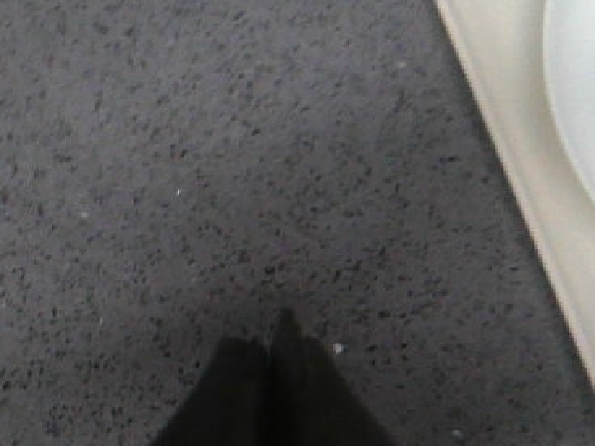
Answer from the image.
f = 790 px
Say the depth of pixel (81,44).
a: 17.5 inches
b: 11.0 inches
b

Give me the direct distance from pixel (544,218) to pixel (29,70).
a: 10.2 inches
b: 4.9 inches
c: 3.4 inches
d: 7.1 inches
d

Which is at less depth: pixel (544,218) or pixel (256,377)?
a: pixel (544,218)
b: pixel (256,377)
b

